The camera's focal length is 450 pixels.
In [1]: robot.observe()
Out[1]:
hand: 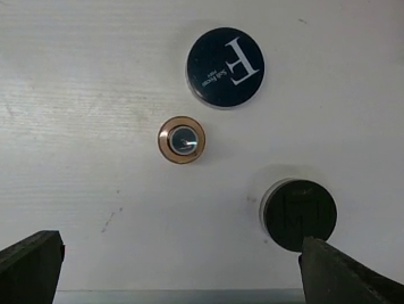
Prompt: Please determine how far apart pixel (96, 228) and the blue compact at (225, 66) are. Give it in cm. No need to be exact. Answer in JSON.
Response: {"answer_cm": 18}

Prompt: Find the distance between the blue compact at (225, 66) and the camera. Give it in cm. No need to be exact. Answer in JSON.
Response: {"answer_cm": 37}

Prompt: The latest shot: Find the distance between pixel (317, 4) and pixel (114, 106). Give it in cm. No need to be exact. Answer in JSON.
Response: {"answer_cm": 20}

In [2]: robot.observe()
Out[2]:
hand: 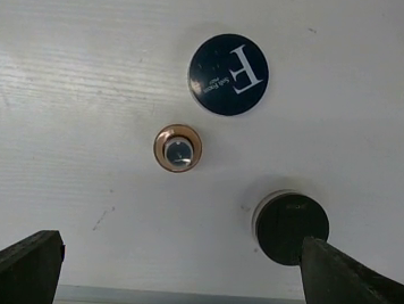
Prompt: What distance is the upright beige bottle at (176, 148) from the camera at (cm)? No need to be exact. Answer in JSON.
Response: {"answer_cm": 29}

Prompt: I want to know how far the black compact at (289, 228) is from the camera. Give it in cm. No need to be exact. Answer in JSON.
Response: {"answer_cm": 37}

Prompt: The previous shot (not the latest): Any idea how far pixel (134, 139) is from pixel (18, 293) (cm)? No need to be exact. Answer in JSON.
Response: {"answer_cm": 28}

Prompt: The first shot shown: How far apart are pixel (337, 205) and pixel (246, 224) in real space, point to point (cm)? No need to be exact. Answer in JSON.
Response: {"answer_cm": 9}

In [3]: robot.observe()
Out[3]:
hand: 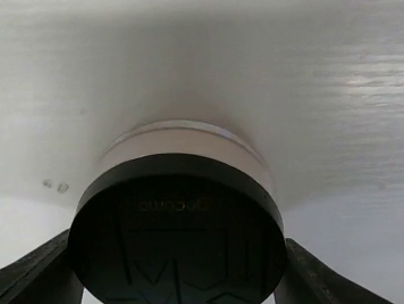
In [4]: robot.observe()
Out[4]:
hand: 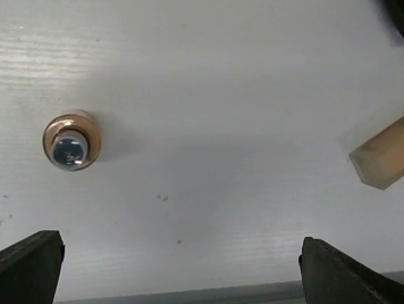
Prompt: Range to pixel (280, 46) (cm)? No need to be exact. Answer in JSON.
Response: {"answer_cm": 36}

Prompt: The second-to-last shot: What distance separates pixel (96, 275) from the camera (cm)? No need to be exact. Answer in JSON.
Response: {"answer_cm": 13}

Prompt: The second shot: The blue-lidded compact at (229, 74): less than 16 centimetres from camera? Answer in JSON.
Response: {"answer": false}

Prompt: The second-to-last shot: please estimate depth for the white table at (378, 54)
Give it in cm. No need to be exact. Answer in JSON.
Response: {"answer_cm": 13}

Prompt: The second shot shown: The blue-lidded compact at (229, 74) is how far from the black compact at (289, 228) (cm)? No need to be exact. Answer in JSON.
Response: {"answer_cm": 13}

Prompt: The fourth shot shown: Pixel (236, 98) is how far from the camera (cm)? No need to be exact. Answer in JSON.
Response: {"answer_cm": 36}

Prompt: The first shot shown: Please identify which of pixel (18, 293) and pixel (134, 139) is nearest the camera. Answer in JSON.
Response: {"answer": "pixel (18, 293)"}

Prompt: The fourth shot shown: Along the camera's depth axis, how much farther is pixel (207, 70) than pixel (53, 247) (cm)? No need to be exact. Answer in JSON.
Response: {"answer_cm": 21}

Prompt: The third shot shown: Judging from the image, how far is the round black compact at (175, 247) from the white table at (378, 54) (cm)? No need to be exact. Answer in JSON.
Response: {"answer_cm": 8}

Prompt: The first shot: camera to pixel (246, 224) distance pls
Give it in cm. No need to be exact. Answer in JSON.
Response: {"answer_cm": 40}

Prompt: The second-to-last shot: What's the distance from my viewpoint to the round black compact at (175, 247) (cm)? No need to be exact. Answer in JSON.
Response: {"answer_cm": 12}

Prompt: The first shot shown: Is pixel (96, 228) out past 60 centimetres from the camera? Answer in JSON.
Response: {"answer": false}

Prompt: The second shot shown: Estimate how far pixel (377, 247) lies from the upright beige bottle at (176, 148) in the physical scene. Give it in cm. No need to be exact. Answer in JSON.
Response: {"answer_cm": 23}

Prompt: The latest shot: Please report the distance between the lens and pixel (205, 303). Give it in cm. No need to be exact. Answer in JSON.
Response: {"answer_cm": 38}

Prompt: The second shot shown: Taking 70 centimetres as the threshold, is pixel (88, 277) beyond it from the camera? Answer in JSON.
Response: {"answer": false}

